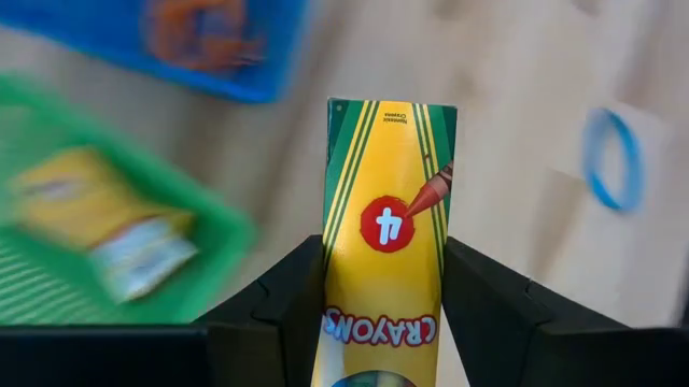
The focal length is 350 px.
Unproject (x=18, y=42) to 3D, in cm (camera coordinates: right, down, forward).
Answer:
(-20.9, -9.8, 22.0)

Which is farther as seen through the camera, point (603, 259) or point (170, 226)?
point (603, 259)

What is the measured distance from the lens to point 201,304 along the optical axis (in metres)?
0.227

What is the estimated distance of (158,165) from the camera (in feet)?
0.739

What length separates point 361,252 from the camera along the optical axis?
0.086 m

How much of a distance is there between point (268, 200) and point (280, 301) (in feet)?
0.575

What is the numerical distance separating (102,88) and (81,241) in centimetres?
10.5

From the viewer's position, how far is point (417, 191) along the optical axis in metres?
0.086

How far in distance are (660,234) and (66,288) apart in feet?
1.392

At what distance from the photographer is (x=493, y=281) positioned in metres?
0.074

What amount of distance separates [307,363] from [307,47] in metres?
0.214

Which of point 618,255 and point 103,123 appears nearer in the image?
point 103,123

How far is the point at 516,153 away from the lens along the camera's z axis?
25.7 cm

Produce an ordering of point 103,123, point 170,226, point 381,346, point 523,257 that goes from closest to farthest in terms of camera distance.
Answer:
point 381,346
point 170,226
point 103,123
point 523,257

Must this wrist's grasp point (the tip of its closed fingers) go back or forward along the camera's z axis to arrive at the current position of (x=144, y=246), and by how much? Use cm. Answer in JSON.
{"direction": "forward", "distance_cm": 8.0}

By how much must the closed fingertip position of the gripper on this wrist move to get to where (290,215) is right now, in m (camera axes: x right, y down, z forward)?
(-0.049, -0.006, 0.128)

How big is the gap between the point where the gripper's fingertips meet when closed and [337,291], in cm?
2.7

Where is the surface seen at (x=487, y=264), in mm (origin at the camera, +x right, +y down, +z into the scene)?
(33, 16, 83)

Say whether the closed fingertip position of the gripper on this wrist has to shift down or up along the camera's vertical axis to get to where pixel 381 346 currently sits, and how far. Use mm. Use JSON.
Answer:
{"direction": "down", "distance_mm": 18}

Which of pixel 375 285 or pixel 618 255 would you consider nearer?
pixel 375 285

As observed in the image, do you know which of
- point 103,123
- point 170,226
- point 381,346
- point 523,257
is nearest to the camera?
point 381,346

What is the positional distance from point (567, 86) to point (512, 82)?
4.5cm

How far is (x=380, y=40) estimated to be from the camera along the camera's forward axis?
0.247 meters

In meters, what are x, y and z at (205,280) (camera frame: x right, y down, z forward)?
(-0.093, 0.055, 0.227)

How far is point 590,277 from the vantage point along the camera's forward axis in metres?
0.262

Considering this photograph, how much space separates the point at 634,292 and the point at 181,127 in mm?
354

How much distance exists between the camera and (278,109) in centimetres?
23.8
